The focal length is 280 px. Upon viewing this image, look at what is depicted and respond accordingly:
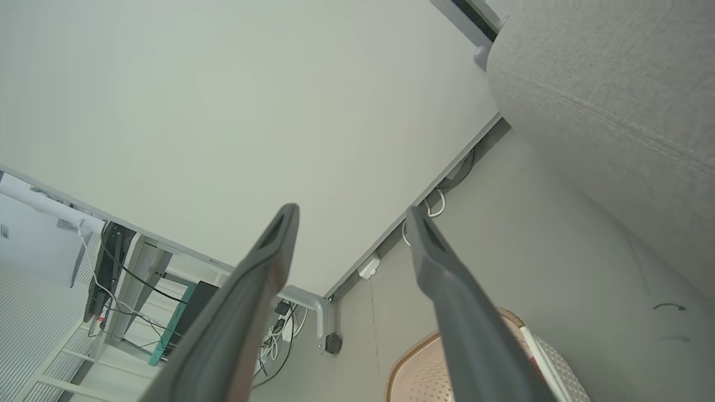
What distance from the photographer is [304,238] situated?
889 millimetres

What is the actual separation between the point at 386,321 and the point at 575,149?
70.4 centimetres

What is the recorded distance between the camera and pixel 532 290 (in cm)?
50.6

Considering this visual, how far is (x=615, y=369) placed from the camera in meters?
0.356

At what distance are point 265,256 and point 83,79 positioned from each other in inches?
33.42

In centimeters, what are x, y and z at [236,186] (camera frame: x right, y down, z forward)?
(-34.0, -3.4, 77.6)

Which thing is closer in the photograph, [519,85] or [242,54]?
[519,85]

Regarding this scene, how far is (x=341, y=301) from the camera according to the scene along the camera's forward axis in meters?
1.090

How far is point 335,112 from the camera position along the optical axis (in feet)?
2.248

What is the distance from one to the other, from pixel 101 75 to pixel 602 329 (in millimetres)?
1086

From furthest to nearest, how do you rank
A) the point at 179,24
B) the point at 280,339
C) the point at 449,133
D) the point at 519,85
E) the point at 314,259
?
the point at 280,339 → the point at 314,259 → the point at 449,133 → the point at 179,24 → the point at 519,85

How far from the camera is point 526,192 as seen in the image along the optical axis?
62.1 centimetres

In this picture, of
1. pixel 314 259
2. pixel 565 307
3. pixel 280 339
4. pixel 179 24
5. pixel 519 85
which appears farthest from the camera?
pixel 280 339

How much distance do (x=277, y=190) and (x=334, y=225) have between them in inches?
8.22

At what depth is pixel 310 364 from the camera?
104.5cm

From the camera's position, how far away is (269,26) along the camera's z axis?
578 mm

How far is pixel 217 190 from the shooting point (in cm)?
77.8

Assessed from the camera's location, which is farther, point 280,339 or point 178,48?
point 280,339

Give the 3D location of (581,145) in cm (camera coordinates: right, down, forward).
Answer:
(20.3, -4.8, 23.8)

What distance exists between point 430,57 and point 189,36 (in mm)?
537

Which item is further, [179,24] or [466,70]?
[466,70]

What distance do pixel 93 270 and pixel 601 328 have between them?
1389 mm

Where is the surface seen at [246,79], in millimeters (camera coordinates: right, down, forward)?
(-253, -277, 630)
